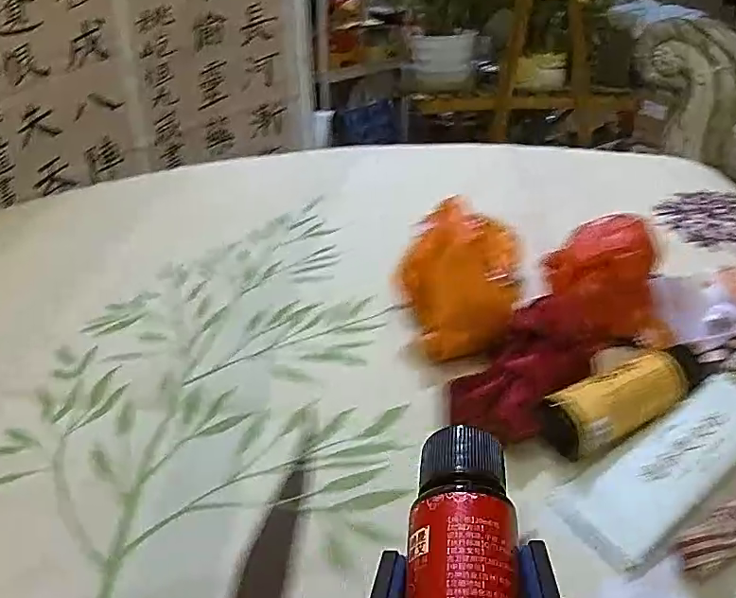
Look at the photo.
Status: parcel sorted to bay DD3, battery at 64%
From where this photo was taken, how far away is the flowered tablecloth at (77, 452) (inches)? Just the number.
8.1

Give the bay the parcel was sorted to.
DD3

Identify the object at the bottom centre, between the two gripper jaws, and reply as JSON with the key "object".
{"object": "red bottle with a black cap"}

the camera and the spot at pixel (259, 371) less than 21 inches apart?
Yep.

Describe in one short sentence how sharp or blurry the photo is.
Much of the photo is blurred, especially the items on the right of the table.

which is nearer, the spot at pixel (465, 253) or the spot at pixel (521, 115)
spot at pixel (465, 253)

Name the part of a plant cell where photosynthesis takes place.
The chloroplast

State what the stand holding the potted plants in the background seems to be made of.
Wood

